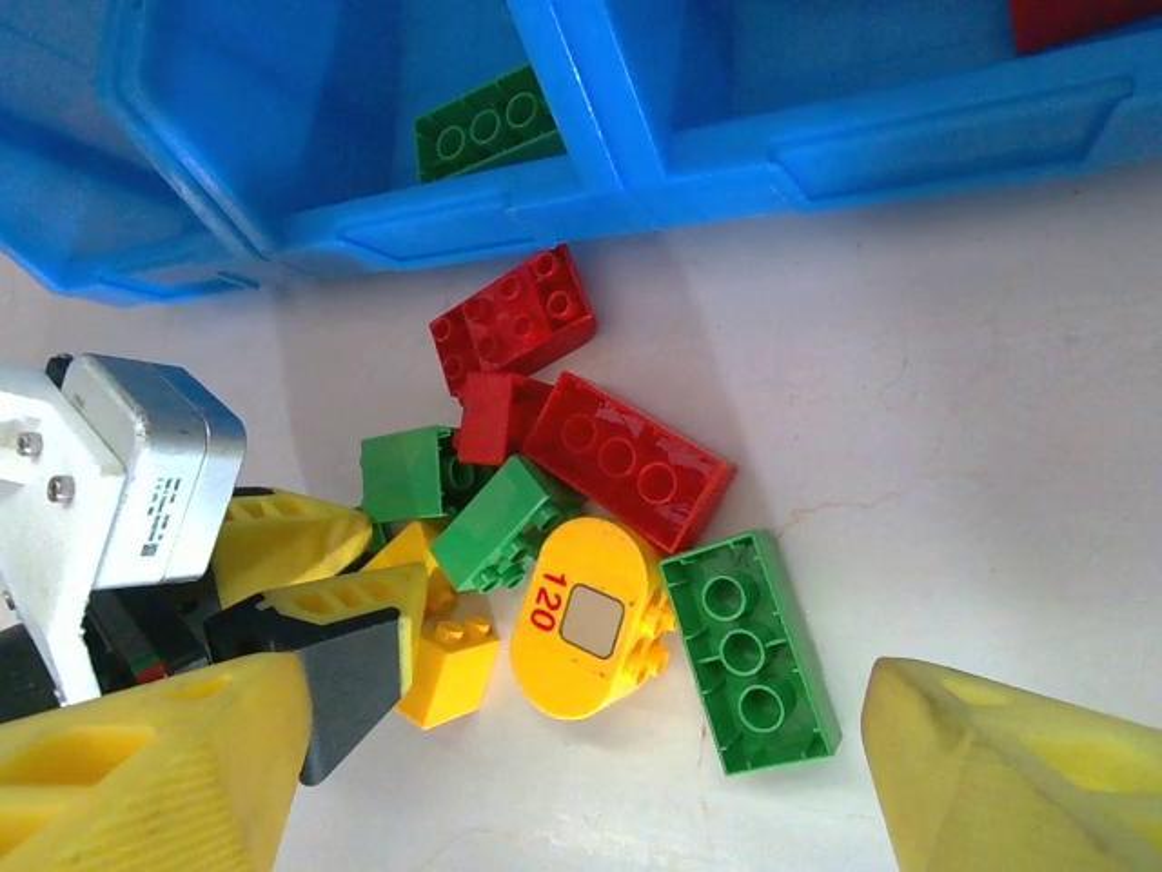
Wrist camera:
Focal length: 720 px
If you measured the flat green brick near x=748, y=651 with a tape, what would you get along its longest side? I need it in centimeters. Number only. 6.4
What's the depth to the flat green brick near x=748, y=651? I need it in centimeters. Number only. 21.1
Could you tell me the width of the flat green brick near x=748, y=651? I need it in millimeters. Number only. 35
